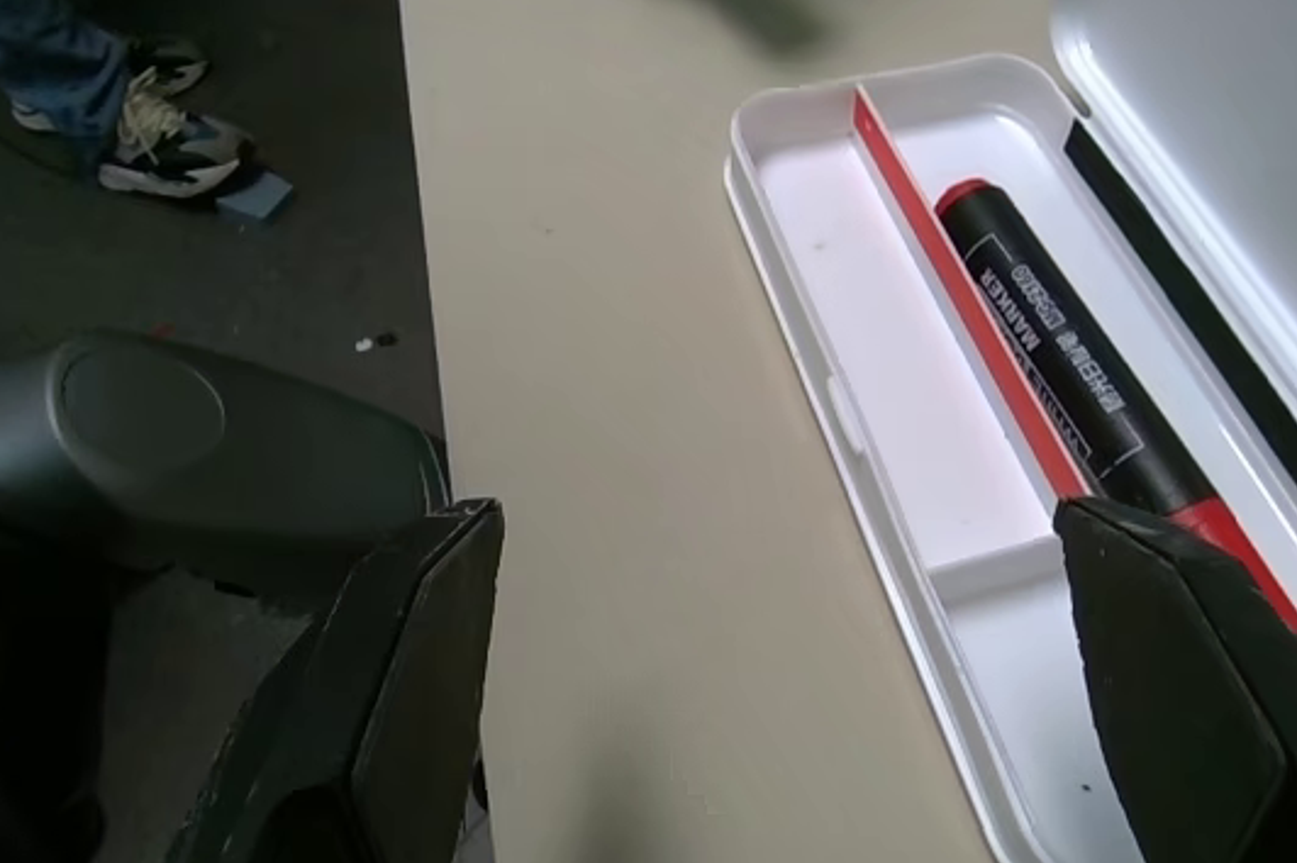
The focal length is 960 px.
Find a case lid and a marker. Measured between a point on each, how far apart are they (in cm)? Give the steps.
Case lid: at (1283, 57), depth ≈ 18.4 cm
Marker: at (1129, 452), depth ≈ 18.1 cm
Difference in the image plane ≈ 8.3 cm
Depth difference = 18.4 - 18.1 = 0.3 cm
Distance = √(difference in the image plane² + depth difference²) = √(8.3² + 0.3²) = 8.3 cm
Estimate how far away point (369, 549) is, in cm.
40.5
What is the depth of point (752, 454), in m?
0.198
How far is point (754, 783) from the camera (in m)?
0.162
